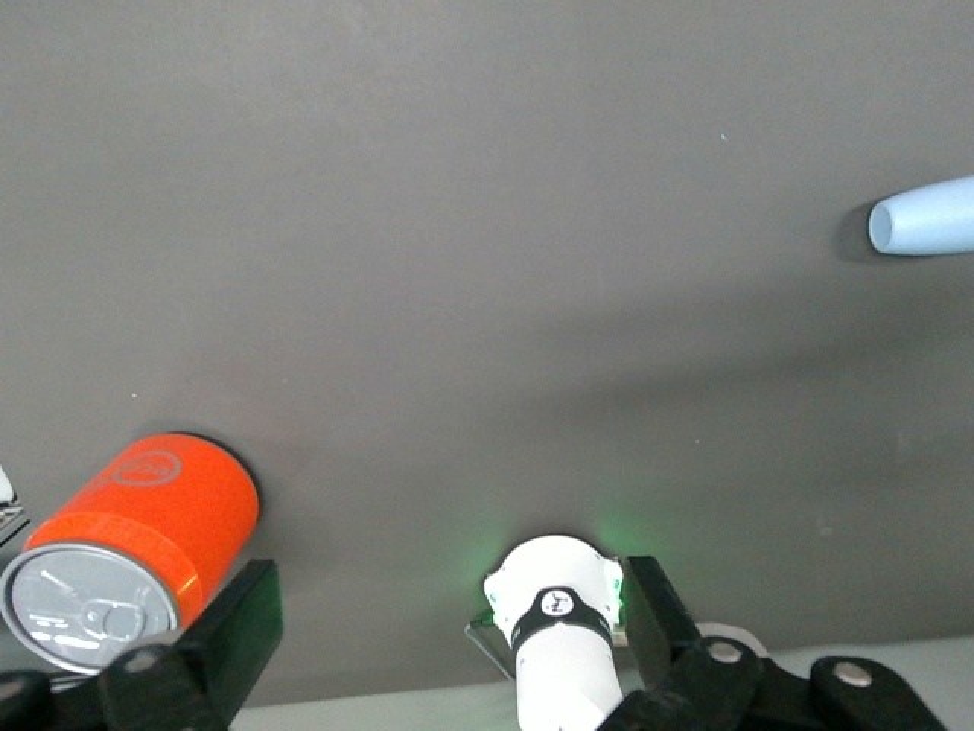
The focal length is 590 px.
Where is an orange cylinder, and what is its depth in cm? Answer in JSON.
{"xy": [174, 506], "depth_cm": 60.7}
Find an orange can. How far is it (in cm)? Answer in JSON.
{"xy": [127, 564], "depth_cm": 54.4}
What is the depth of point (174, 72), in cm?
57.6
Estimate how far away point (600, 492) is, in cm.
75.3
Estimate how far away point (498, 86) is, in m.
0.581
